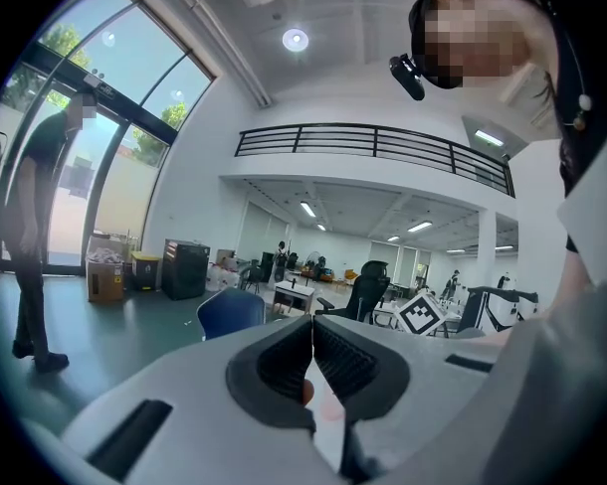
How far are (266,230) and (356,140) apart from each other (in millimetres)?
3894

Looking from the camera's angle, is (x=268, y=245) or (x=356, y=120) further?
(x=268, y=245)

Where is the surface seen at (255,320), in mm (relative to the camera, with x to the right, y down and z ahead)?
(-264, 424, 742)

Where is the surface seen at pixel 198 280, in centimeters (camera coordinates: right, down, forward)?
(-168.3, 60.8, 209.5)

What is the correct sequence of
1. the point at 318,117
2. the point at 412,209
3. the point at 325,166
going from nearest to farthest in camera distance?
the point at 325,166 → the point at 318,117 → the point at 412,209

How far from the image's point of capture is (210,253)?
3.126 m

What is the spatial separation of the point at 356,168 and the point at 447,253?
561.3 centimetres

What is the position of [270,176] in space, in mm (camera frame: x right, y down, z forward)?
(-615, -1218, 2605)

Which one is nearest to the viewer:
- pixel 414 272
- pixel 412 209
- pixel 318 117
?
pixel 318 117

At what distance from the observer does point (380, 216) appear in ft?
12.904

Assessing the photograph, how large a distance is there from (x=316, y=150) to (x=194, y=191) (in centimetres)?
247.1

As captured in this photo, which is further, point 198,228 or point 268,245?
point 268,245

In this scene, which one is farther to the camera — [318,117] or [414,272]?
[414,272]

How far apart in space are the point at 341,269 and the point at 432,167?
433.1 cm

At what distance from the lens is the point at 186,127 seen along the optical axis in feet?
6.286

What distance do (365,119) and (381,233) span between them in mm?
3753

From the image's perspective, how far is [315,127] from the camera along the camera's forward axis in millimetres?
2579

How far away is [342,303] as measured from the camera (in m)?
4.100

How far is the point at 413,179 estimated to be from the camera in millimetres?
1831

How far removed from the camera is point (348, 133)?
2365 millimetres

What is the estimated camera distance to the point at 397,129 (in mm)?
2062

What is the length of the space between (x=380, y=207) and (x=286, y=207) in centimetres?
317.7

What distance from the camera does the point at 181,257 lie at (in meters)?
1.797
